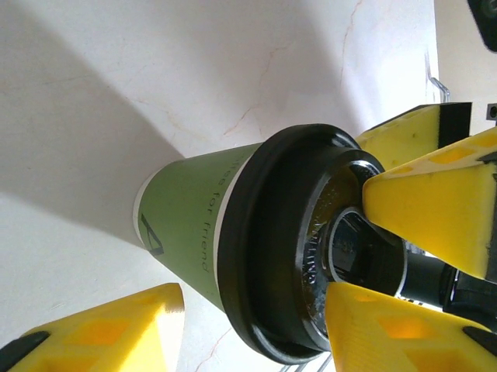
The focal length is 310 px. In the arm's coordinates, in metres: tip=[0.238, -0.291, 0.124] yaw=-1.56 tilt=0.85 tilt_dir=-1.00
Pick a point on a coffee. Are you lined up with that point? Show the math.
Coffee: at (194, 224)
Spot straight below the gripper: (254, 298)
Error right in the image ≈ 0.000 m
Error up in the image ≈ 0.019 m
Image right, in the arm's axes = (cos(yaw), sin(yaw)) = (cos(-1.56), sin(-1.56)) = (0.011, -1.000)
Image up, in the arm's axes = (-sin(yaw), cos(yaw)) = (1.000, 0.011)
Move = error right × image right + error up × image up = 0.000 × (0.011, -1.000) + 0.019 × (1.000, 0.011) = (0.019, 0.000) m
Target = tip + move = (0.238, -0.291) + (0.019, 0.000) = (0.257, -0.291) m
Length of the move = √(0.019² + 0.000²) = 0.019 m
Lined up (within 0.02 m)? 0.019 < 0.02, so yes
